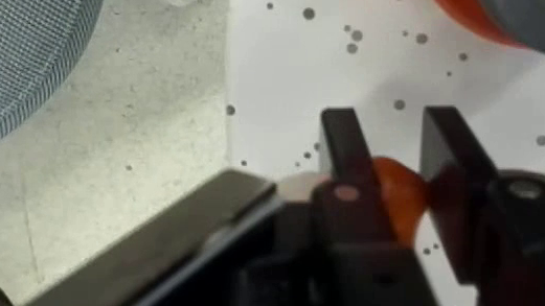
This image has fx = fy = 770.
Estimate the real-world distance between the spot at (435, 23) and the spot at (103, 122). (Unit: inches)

25.5 in.

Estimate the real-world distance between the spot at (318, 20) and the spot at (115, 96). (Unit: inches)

24.3 in.

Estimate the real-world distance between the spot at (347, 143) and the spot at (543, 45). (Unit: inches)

1.6 in.

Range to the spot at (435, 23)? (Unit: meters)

0.200 m.

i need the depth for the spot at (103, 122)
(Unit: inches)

31.9 in.

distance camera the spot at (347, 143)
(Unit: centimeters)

14.9 cm.

